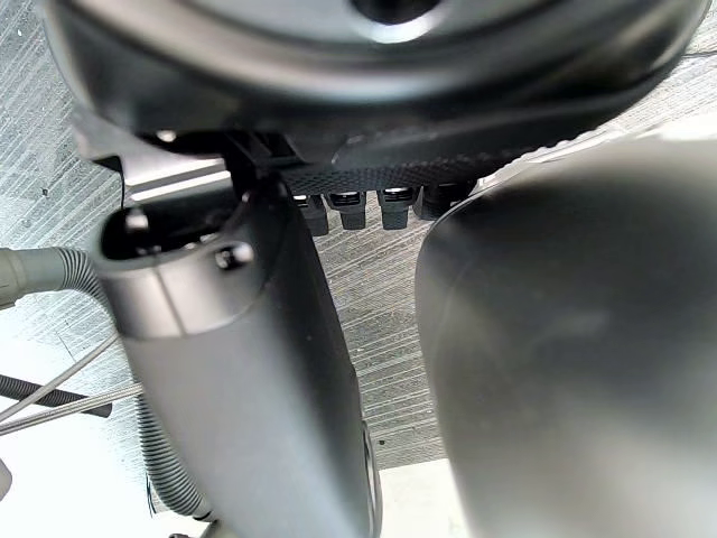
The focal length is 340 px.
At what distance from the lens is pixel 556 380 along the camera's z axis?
6.6cm

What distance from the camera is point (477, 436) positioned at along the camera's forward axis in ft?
0.26

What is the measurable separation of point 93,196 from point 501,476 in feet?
3.33

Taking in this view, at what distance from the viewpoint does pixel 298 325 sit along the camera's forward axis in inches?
2.38

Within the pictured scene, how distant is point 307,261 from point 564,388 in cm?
5.5

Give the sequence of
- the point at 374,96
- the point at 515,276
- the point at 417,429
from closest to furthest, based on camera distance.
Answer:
the point at 374,96, the point at 515,276, the point at 417,429

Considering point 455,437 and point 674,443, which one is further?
point 455,437

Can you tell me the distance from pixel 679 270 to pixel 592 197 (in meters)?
0.03

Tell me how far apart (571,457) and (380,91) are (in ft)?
0.23

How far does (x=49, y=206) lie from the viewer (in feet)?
2.78

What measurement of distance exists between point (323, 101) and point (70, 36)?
1.28 inches

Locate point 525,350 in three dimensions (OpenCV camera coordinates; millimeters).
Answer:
(35, 16, 72)

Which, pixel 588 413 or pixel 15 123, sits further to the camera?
pixel 15 123

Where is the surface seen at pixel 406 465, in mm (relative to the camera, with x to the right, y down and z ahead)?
(88, 402, 710)

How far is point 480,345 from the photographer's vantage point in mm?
81

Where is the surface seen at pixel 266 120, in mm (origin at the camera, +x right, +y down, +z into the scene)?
(-15, -24, 52)

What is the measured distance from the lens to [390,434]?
0.73 metres

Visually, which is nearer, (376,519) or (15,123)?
(376,519)

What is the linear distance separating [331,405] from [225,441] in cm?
2.0

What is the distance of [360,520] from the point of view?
0.08m

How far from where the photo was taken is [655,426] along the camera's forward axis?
0.05m

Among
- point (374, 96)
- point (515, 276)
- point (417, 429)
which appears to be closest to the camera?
point (374, 96)

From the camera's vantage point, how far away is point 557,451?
6.4cm
